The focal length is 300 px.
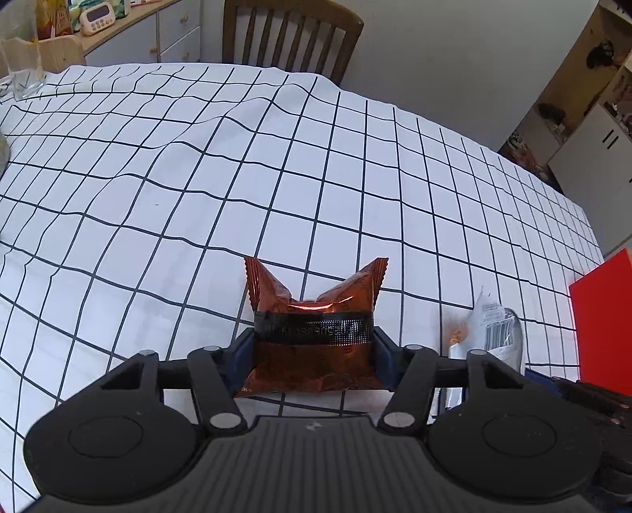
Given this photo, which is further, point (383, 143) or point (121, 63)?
point (121, 63)

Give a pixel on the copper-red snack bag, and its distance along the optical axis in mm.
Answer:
(312, 328), 119 mm

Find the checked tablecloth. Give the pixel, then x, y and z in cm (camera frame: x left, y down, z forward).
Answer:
[277, 177], at (2.8, -6.9, 22.9)

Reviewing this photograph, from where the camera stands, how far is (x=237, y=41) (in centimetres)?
70.1

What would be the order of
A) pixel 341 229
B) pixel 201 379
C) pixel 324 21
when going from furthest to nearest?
pixel 324 21
pixel 341 229
pixel 201 379

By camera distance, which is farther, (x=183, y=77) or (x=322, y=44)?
(x=322, y=44)

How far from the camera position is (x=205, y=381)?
77 mm

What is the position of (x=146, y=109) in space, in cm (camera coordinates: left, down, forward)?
(17.2, -15.9, 24.0)

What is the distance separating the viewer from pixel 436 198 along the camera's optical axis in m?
0.26

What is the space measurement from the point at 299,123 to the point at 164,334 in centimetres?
22.6

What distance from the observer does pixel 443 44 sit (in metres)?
0.66

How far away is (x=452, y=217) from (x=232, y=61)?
87.5 centimetres

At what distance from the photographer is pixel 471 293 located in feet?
0.72

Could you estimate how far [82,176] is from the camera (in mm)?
189

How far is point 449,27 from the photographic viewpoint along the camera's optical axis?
0.60m

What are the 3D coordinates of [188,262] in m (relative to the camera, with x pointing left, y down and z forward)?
(0.080, -0.001, 0.180)

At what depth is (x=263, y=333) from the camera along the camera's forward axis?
12.3 centimetres

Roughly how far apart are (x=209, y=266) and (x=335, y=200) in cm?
11.1

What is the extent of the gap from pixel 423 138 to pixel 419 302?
21.2 cm
